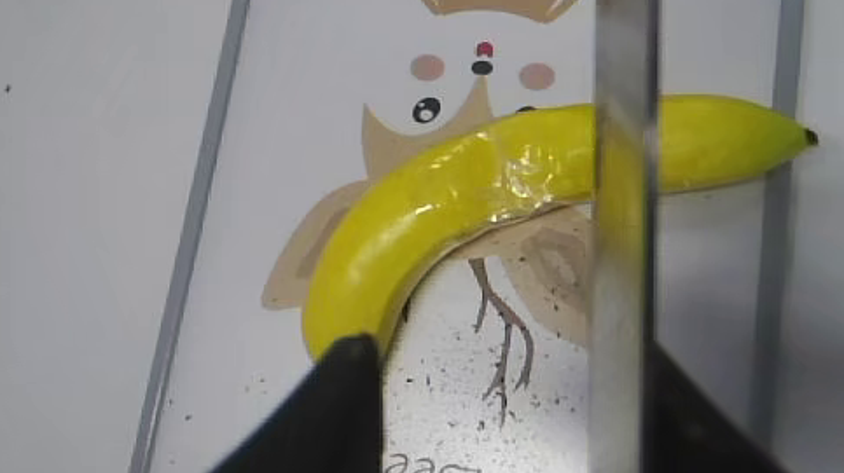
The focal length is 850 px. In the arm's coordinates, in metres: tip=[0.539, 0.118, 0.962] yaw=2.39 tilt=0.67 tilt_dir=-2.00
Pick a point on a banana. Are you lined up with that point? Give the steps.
Banana: at (526, 164)
Spot straight below the gripper: (620, 410)
Offset right in the image ≈ -0.023 m
Offset up in the image ≈ 0.077 m
Image right, in the arm's axes = (cos(yaw), sin(yaw)) = (cos(2.39), sin(2.39)) = (-0.731, 0.683)
Image up, in the arm's axes = (-sin(yaw), cos(yaw)) = (-0.683, -0.731)
Move = offset right × image right + offset up × image up = -0.023 × (-0.731, 0.683) + 0.077 × (-0.683, -0.731) = (-0.036, -0.072) m
Target = tip + move = (0.539, 0.118) + (-0.036, -0.072) = (0.503, 0.046) m
Distance to move = √((-0.036)² + (-0.072)²) = 0.080 m
Lined up (within 0.02 m)? 0.080 ≥ 0.02, so no
